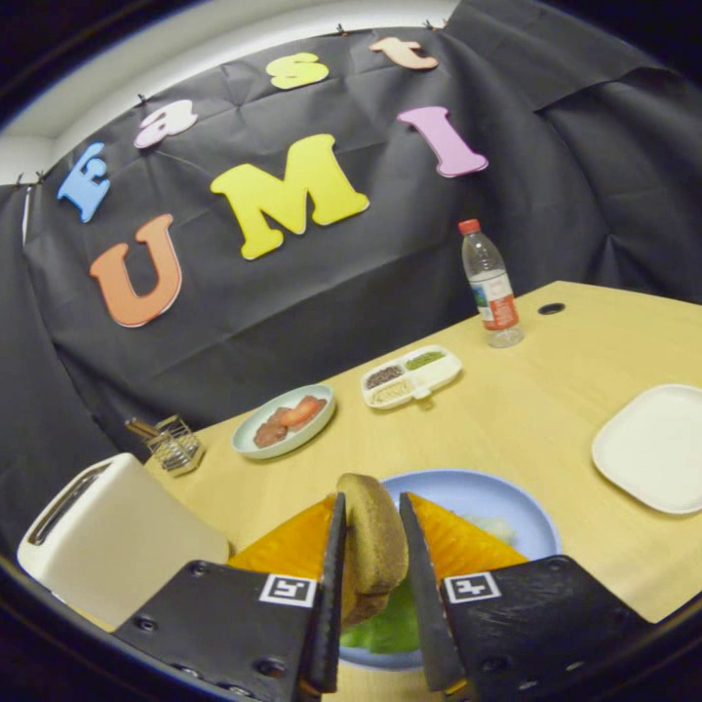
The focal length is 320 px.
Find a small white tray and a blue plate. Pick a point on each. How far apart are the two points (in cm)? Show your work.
Small white tray: pixel (433, 376), depth ~ 47.9 cm
Blue plate: pixel (468, 490), depth ~ 22.1 cm
Offset in the image plane ~ 8.7 cm
Depth offset = 47.9 - 22.1 = 25.8 cm
Straight-line distance = sqrt(offset in the image plane**2 + depth offset**2) = sqrt(8.7**2 + 25.8**2) = 27.2 cm
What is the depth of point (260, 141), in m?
0.615
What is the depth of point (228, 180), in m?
0.636
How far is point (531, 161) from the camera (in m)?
0.694
